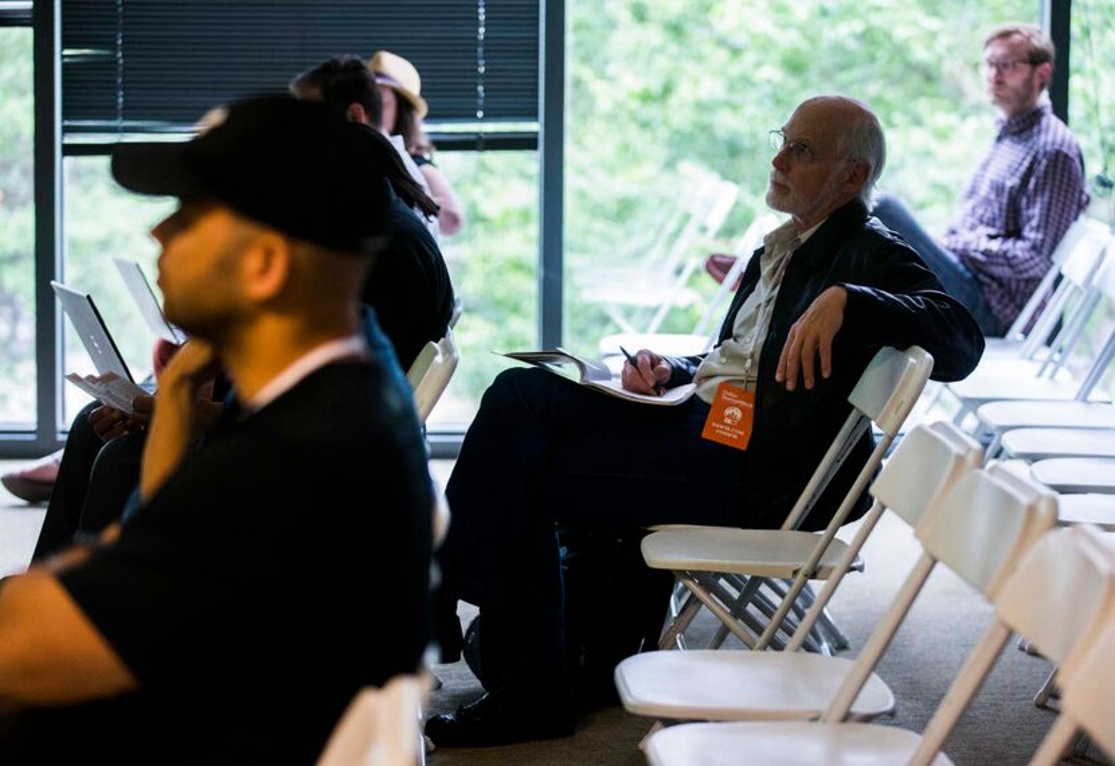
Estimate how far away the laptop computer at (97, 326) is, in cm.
692.5
